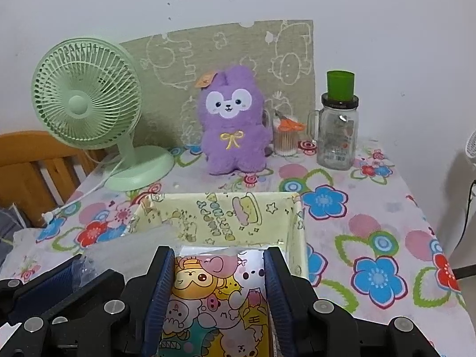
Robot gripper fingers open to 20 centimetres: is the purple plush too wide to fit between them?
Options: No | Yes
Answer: No
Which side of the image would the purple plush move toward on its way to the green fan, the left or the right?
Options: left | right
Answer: left
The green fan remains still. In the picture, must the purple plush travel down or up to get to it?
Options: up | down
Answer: up
